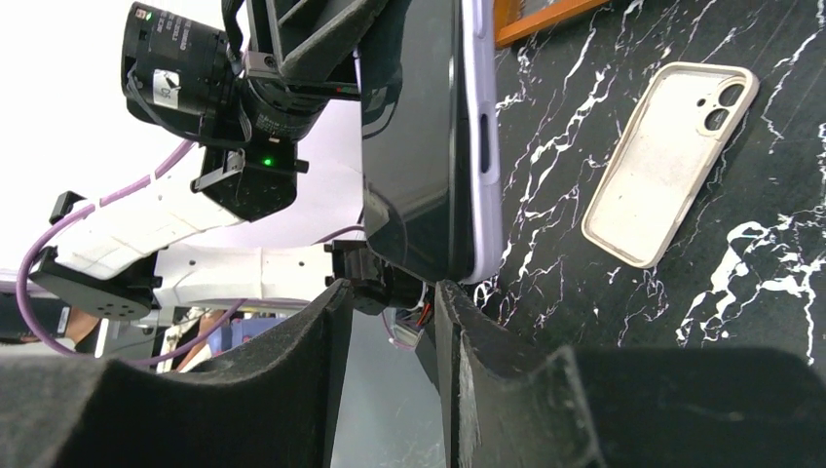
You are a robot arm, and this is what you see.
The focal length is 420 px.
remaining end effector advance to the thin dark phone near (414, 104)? Approximately 5.2cm.
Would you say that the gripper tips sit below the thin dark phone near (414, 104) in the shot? Yes.
